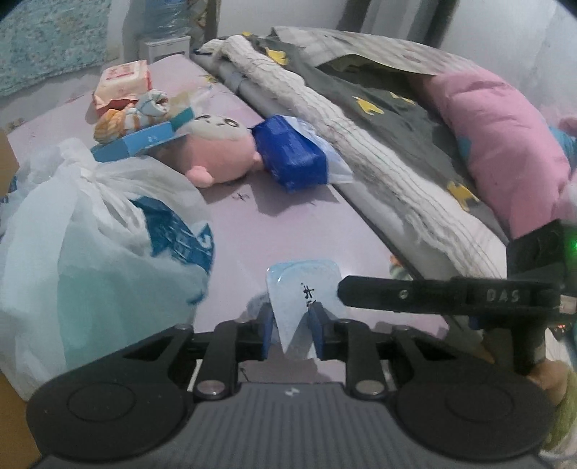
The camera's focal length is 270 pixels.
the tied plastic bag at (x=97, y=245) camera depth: 10.7 cm
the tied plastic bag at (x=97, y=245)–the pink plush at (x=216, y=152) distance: 16.6 cm
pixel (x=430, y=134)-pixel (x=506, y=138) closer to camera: Pixel (x=506, y=138)
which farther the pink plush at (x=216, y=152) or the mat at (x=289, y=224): The mat
